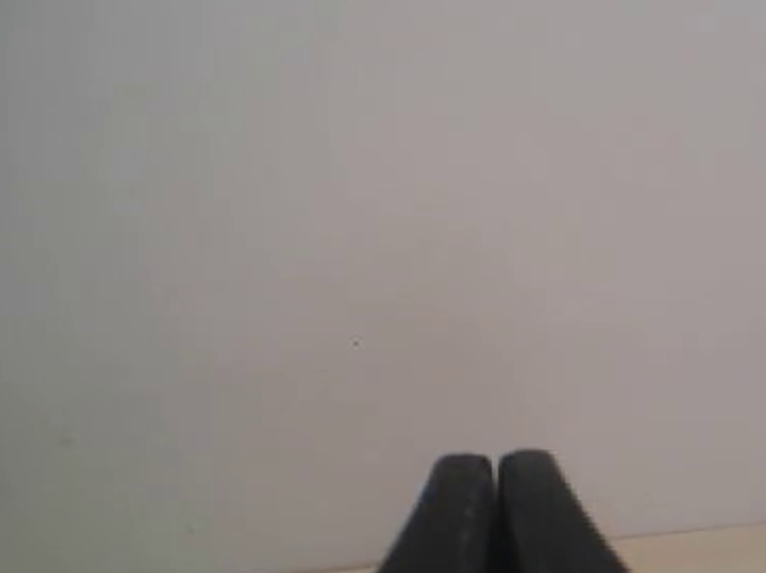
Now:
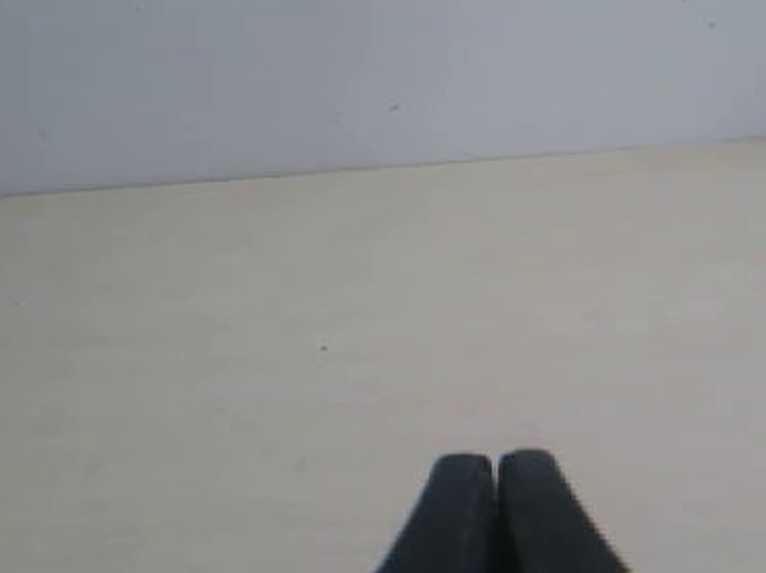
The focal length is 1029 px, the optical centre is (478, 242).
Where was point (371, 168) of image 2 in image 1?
hidden
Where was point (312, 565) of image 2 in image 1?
out of view
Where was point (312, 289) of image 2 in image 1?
out of view
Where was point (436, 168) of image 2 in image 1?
hidden
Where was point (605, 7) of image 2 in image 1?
[712, 390]
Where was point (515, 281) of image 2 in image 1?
out of view
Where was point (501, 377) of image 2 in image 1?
out of view
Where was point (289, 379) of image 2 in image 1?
out of view
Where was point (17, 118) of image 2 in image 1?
[169, 517]
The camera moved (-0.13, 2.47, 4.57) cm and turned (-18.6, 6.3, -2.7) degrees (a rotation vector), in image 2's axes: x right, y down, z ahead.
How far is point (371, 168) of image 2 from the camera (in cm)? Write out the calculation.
Match in image 1: hidden, so can't triangulate
Depth by eye ≈ 69.7 cm
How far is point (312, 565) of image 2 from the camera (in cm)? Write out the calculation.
Match in image 1: out of view, so can't triangulate
Depth by eye ≈ 38.7 cm
